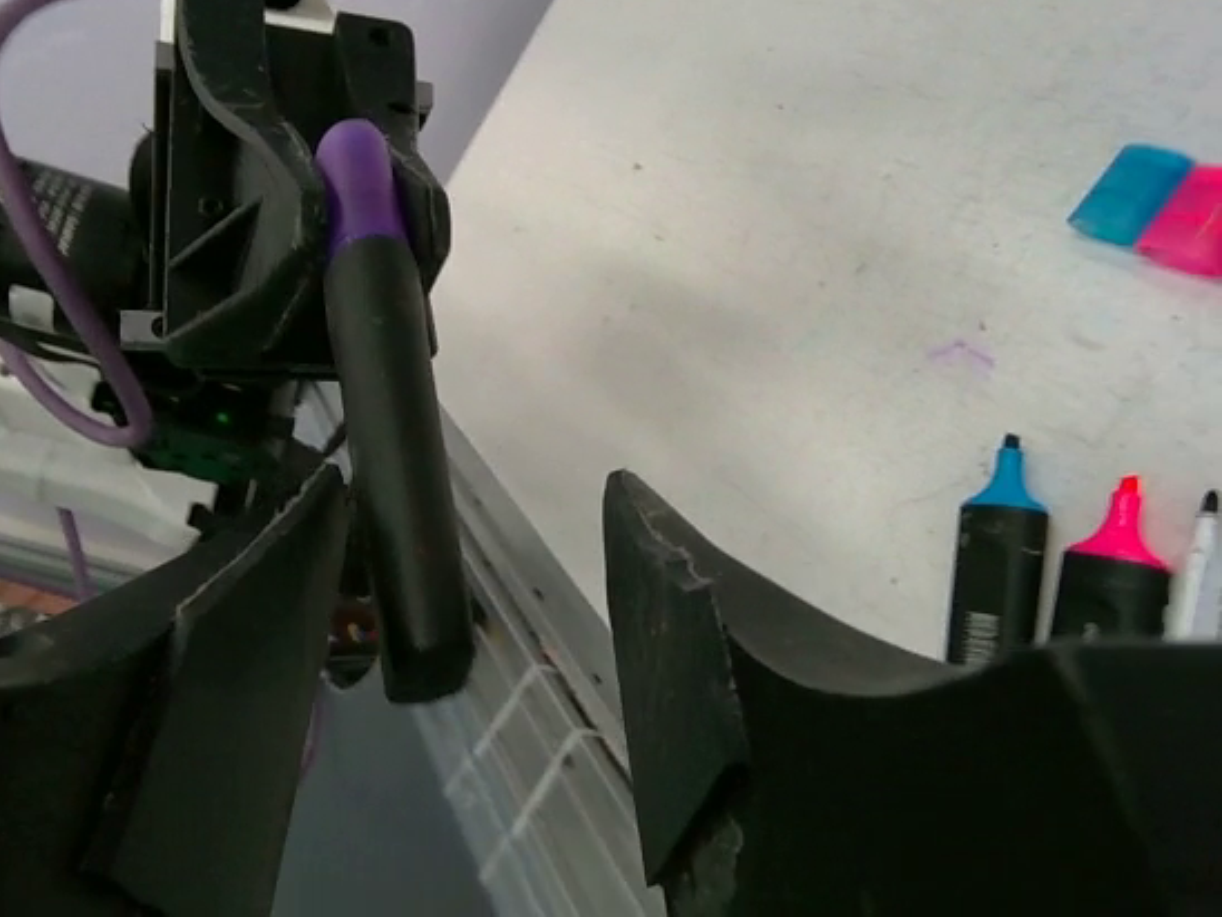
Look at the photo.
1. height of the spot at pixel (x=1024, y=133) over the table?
0 mm
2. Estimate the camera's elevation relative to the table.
302 mm
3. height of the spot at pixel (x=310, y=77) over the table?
249 mm
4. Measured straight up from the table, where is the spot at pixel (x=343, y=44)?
245 mm
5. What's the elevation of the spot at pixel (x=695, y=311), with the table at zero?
0 mm
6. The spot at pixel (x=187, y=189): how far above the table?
266 mm
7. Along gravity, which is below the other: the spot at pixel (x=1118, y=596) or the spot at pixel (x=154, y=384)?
the spot at pixel (x=1118, y=596)
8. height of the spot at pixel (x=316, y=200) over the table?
258 mm
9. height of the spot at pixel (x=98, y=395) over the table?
244 mm
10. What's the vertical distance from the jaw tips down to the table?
222 mm
